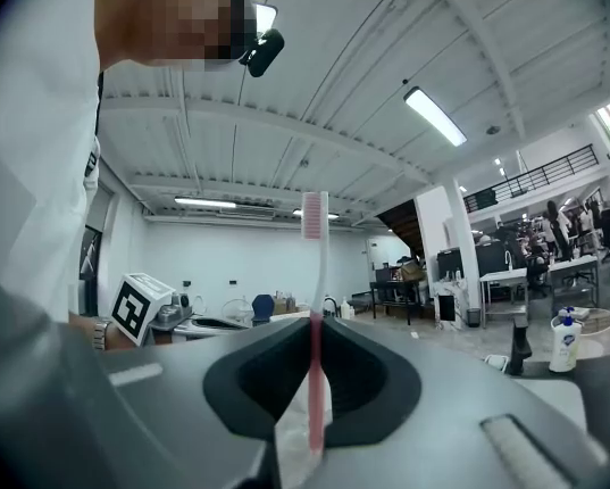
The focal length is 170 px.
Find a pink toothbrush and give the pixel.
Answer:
[315,217]

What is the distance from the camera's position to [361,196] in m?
3.90

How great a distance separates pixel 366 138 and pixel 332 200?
1.93 m

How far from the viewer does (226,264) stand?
4372mm

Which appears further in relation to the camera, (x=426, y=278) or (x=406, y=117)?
(x=426, y=278)

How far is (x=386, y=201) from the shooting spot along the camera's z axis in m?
4.05

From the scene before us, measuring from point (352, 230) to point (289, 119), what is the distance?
4.21 m

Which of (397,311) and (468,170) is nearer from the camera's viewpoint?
(468,170)

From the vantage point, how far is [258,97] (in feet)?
4.73

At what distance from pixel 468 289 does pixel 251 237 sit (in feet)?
16.77

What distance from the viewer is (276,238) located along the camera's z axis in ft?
16.41

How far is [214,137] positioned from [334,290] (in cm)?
481.9

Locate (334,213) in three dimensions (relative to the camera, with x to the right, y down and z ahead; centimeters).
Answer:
(74.4, -79.3, 424.6)

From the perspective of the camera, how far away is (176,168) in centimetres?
248.2

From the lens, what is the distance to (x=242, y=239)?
4649mm

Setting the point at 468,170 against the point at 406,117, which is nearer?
the point at 406,117

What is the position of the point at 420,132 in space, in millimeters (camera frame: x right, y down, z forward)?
(1628, -1594, 1846)

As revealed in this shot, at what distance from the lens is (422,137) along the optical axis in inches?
75.67
